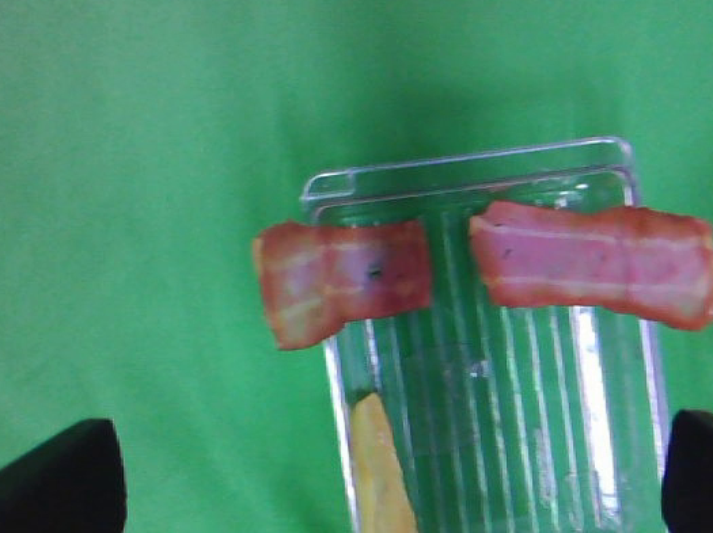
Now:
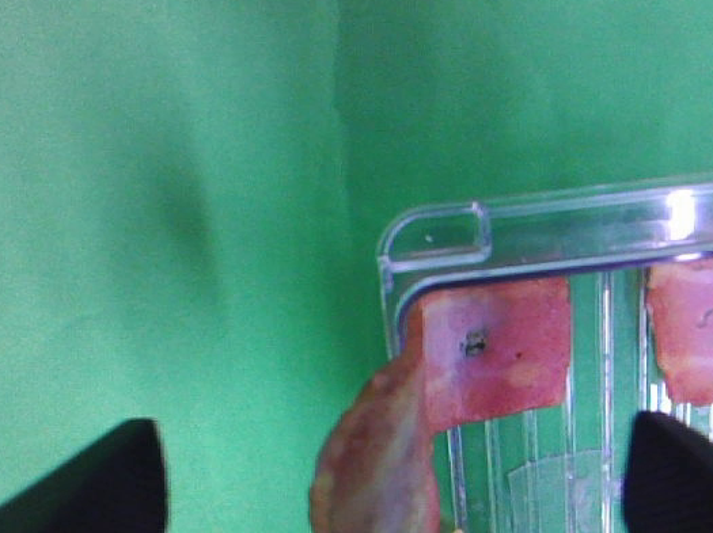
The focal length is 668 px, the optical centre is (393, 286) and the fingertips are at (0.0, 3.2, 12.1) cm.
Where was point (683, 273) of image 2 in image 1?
[489, 227]
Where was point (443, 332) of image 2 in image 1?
[354, 264]
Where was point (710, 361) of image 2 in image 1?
[513, 279]
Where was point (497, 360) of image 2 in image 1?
[387, 279]
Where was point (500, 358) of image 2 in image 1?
[389, 278]
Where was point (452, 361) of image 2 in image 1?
[362, 281]
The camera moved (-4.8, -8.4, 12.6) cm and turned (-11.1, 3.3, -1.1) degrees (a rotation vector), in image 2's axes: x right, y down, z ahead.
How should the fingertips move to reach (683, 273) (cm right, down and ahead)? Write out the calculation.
Same point in image 1: (489, 227)
Lens distortion: small
Without the rotation = (489, 227) rotated by (11.1, -3.3, 1.1) degrees = (455, 95)
Shift in x = 455 - 683 = -228 px
Pixels from centre = 455 - 393 = 62 px
Depth = (focal length * move right - pixels from centre * move ahead) / shift = (668 * (-4.8) - 62 * 12.6) / (-228) = (-3206.4 - 781.2) / (-228) = -3987.6 / (-228) = 17.5 cm
Right of the camera = (x - centre x) * depth / focal length = (683 - 393) * 17.5 / 668 = 7.6 cm
Down from the camera = (y - centre y) * depth / focal length = (273 - 286) * 17.5 / 668 = -0.3 cm
From the fingertips = (right, down, depth) - fingertips = (7.6, -0.3, 17.5) - (0.0, 3.2, 12.1) = (7.6, -3.5, 5.4) cm
Is that point where the fingertips would close? no
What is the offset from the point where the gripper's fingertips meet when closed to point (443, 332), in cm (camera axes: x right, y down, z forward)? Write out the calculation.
Same point in image 1: (354, 264)
Lens distortion: small
Without the rotation = (354, 264) rotated by (11.1, -3.3, 1.1) degrees = (315, 130)
Shift in y = 130 - 332 = -202 px
Pixels from centre = 130 - 286 = -156 px
Depth = (focal length * move down - pixels from centre * move ahead) / shift = (668 * (-8.4) - (-156) * 12.6) / (-202) = (-5611.2 - (-1965.6)) / (-202) = -3645.6 / (-202) = 18.0 cm
Right of the camera = (x - centre x) * depth / focal length = (443 - 393) * 18.0 / 668 = 1.3 cm
Down from the camera = (y - centre y) * depth / focal length = (332 - 286) * 18.0 / 668 = 1.2 cm
From the fingertips = (right, down, depth) - fingertips = (1.3, 1.2, 18.0) - (0.0, 3.2, 12.1) = (1.3, -2.0, 5.9) cm
Is that point where the fingertips would close? no
